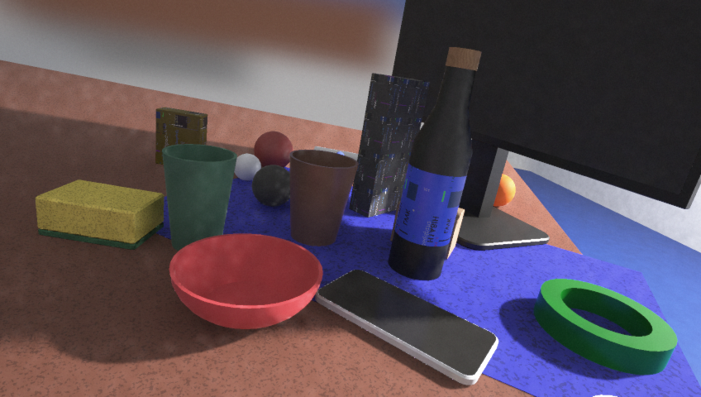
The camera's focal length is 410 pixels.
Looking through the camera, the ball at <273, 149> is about 68.7 centimetres away.
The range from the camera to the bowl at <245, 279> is 36.5 centimetres.
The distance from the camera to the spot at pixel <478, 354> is 31.2 centimetres.
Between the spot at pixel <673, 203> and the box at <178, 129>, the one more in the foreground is the spot at pixel <673, 203>.
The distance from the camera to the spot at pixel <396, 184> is 60.3 centimetres.
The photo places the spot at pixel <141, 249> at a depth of 39.7 centimetres.
